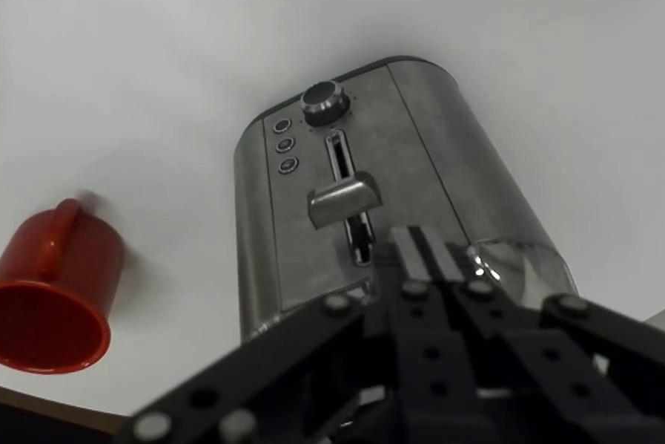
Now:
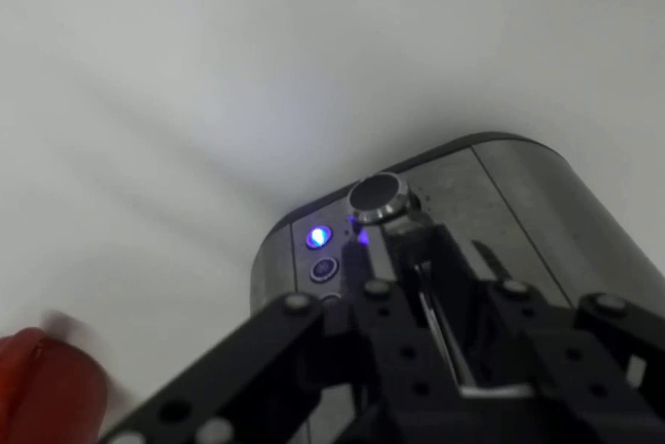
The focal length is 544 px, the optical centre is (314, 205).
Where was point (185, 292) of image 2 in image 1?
[184, 174]
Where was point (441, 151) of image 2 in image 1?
[368, 67]
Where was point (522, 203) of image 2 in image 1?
[412, 99]
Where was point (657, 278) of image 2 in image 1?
[486, 142]
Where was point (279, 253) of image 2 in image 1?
[254, 138]
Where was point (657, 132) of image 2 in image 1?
[518, 57]
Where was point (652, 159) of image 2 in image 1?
[516, 76]
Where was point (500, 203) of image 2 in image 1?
[399, 99]
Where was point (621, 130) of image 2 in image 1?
[494, 55]
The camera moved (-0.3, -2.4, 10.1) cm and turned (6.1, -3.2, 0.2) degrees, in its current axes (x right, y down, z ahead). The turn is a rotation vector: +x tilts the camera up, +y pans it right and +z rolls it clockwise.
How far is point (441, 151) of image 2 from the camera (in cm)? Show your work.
Same point in image 1: (368, 67)
Lens distortion: small
Corrected for the turn = (368, 67) rotated by (-6.1, 3.2, -0.2) degrees = (397, 126)
Parallax in x = 397 - 441 = -44 px
Pixels from centre = 397 - 314 = 83 px
Depth = (focal length · move right - pixels from centre · move ahead) / parallax = (544 · (-0.3) - 83 · 10.1) / (-44) = (-163.2 - 838.3) / (-44) = -1001.5 / (-44) = 22.8 cm
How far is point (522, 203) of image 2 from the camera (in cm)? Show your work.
Same point in image 1: (412, 99)
Lens distortion: small
Corrected for the turn = (412, 99) rotated by (-6.1, 3.2, -0.2) degrees = (442, 157)
Parallax in x = 442 - 522 = -80 px
Pixels from centre = 442 - 314 = 128 px
Depth = (focal length · move right - pixels from centre · move ahead) / parallax = (544 · (-0.3) - 128 · 10.1) / (-80) = (-163.2 - 1292.8) / (-80) = -1456 / (-80) = 18.2 cm
